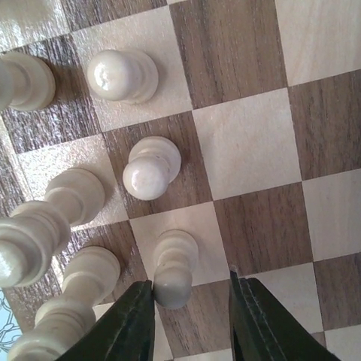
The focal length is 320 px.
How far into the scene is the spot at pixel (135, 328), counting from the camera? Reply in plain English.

The depth of the spot at pixel (135, 328) is 71mm.

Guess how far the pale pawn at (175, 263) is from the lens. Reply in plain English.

The range from the camera to the pale pawn at (175, 263) is 98mm.

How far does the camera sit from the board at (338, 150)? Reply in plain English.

From the viewpoint of this photo, the board at (338, 150) is 102mm away.

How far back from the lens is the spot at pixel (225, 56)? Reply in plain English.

The spot at pixel (225, 56) lies at roughly 96mm from the camera.

